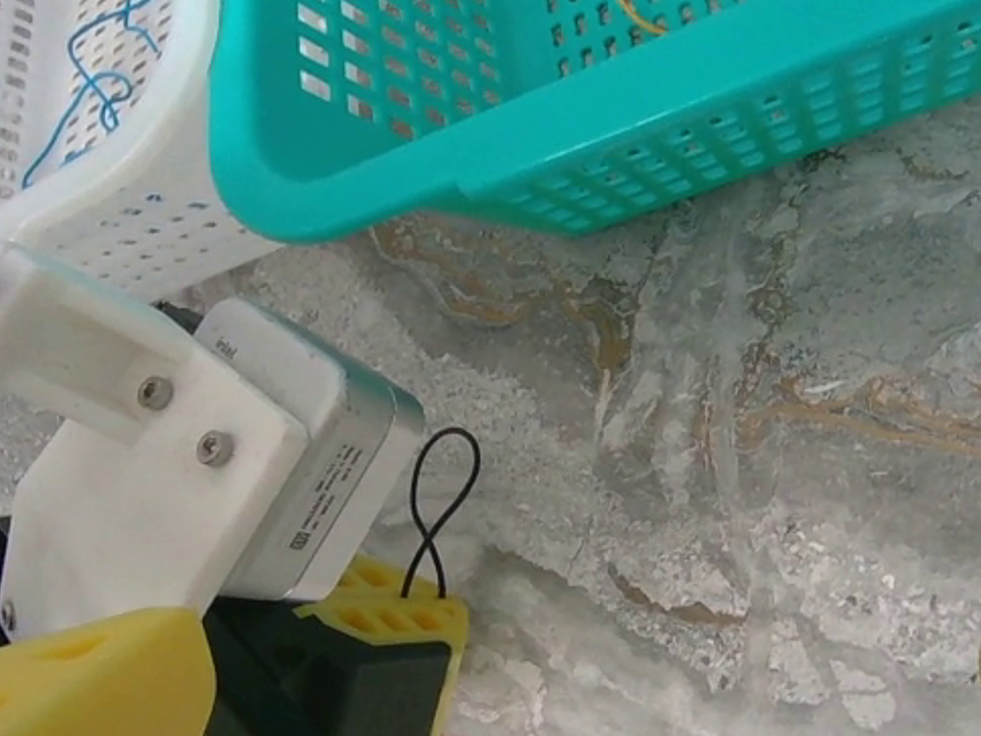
> From the tips of the fingers, how far is it to the teal basket at <428, 51> (mm)?
The teal basket at <428, 51> is 194 mm away.
